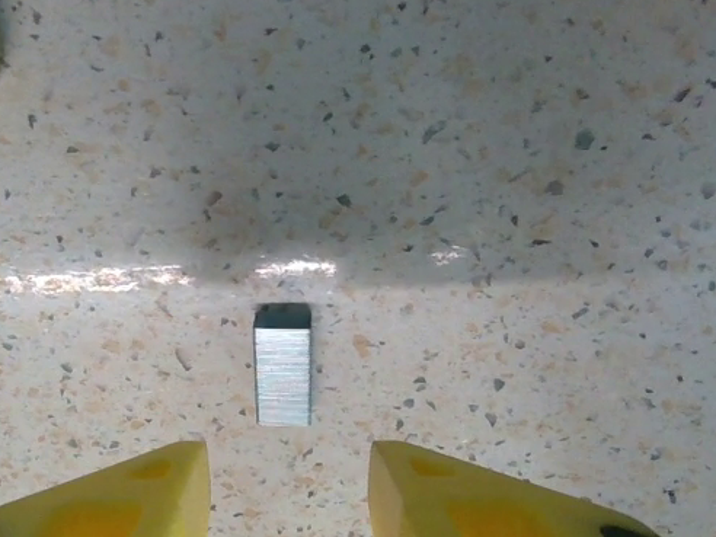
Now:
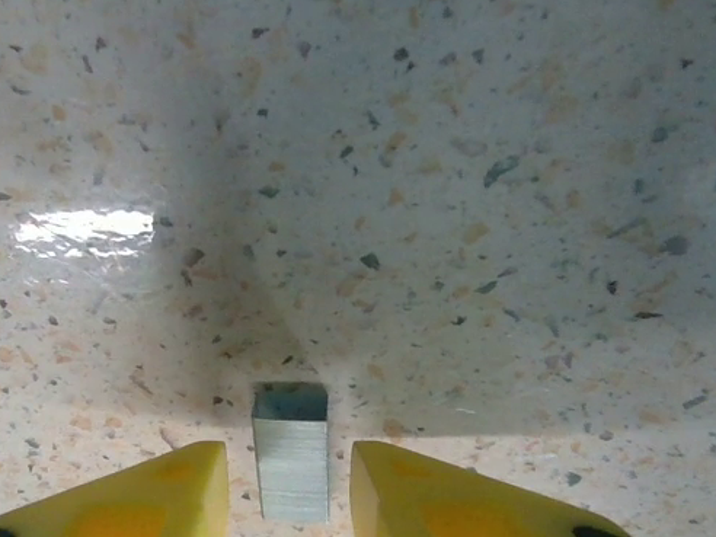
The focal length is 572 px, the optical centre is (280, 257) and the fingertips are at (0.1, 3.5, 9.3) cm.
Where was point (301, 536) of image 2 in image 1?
[286, 449]
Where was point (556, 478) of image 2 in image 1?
[485, 384]
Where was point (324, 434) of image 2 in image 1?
[308, 350]
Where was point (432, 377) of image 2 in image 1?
[390, 296]
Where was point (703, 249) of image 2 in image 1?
[573, 190]
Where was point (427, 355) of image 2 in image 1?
[385, 277]
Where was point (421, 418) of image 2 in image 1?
[382, 333]
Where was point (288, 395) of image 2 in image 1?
[281, 314]
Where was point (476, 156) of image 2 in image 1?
[417, 121]
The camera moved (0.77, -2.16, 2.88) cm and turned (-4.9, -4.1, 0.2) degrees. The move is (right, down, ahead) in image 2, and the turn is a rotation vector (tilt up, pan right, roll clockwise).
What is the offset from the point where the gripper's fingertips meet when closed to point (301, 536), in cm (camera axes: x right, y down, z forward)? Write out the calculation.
Same point in image 1: (286, 449)
Lens distortion: small
With the camera's turn undone = (286, 449) rotated by (4.9, 4.1, -0.2) degrees = (327, 396)
Shift in y = 396 - 536 = -140 px
Pixels from centre = 396 - 257 = 139 px
Depth = (focal length × move down - pixels from centre × move ahead) / shift = (572 × (-2.16) - 139 × 2.88) / (-140) = (-1235.52 - 400.32) / (-140) = -1635.84 / (-140) = 11.7 cm
Right of the camera = (x - centre x) × depth / focal length = (301 - 280) × 11.7 / 572 = 0.4 cm
Down from the camera = (y - centre y) × depth / focal length = (536 - 257) × 11.7 / 572 = 5.7 cm
From the fingertips = (right, down, depth) - fingertips = (0.4, 5.7, 11.7) - (0.1, 3.5, 9.3) = (0.3, 2.2, 2.4) cm
Is that point where the fingertips would close? no
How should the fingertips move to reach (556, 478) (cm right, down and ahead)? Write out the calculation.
Same point in image 1: (485, 384)
Lens distortion: small
With the camera's turn undone = (485, 384) rotated by (4.9, 4.1, -0.2) degrees = (529, 336)
Shift in y = 336 - 478 = -142 px
Pixels from centre = 336 - 257 = 79 px
Depth = (focal length × move down - pixels from centre × move ahead) / shift = (572 × (-2.16) - 79 × 2.88) / (-142) = (-1235.52 - 227.52) / (-142) = -1463.04 / (-142) = 10.3 cm
Right of the camera = (x - centre x) × depth / focal length = (556 - 280) × 10.3 / 572 = 5.0 cm
Down from the camera = (y - centre y) × depth / focal length = (478 - 257) × 10.3 / 572 = 4.0 cm
From the fingertips = (right, down, depth) - fingertips = (5.0, 4.0, 10.3) - (0.1, 3.5, 9.3) = (4.9, 0.5, 1.0) cm
Is that point where the fingertips would close? maybe
